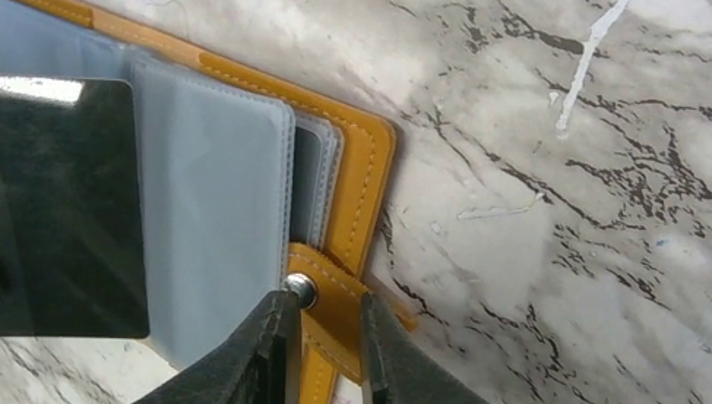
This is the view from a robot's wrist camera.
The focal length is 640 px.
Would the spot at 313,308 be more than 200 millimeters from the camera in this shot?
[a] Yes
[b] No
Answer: b
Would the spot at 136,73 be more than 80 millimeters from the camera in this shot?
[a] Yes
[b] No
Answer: a
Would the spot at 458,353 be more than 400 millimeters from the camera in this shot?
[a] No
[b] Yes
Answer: a
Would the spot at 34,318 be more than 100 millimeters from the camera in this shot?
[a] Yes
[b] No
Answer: a
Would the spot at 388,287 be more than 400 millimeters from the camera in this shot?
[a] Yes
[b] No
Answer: b
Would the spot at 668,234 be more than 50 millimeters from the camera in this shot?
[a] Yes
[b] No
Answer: a
